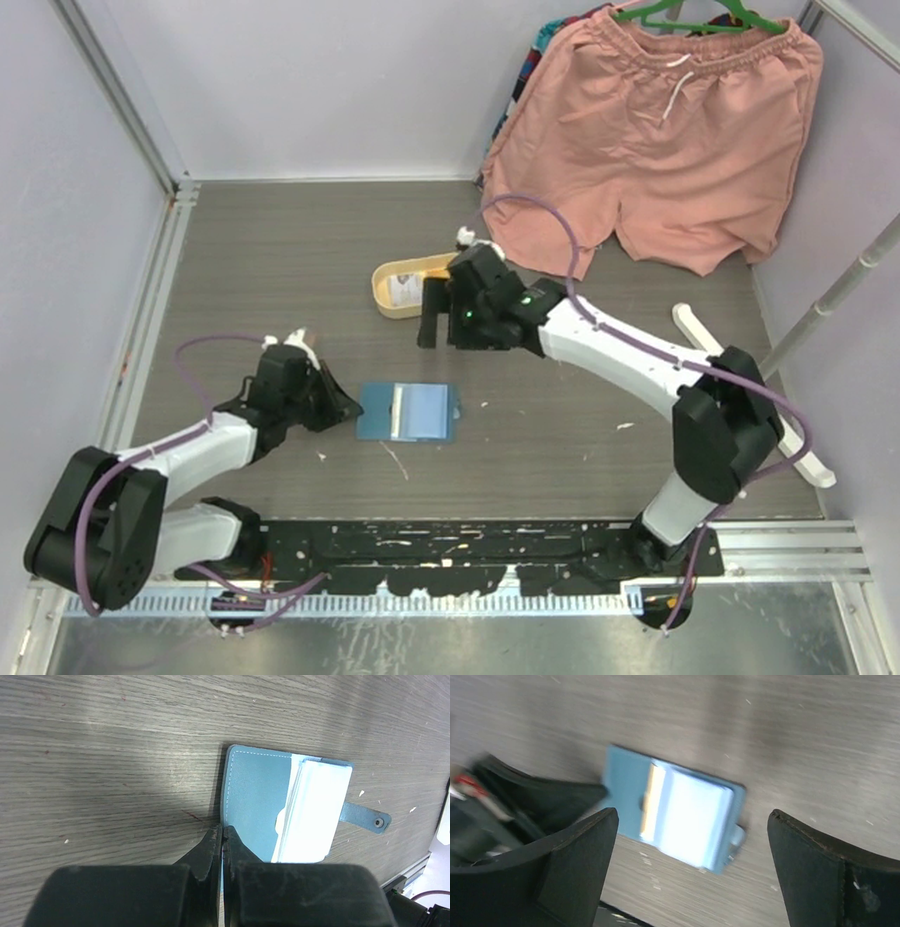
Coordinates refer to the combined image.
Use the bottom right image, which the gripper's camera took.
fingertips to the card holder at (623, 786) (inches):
6.9
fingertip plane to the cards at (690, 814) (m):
0.071
